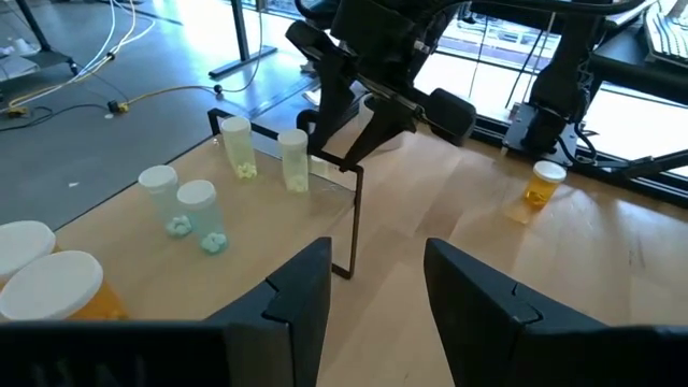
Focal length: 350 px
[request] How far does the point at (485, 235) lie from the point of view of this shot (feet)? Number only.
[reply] 1.7
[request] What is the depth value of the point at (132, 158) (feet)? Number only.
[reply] 6.7
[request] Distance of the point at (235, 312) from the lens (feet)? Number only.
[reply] 0.2
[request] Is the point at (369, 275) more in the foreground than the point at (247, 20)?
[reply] yes
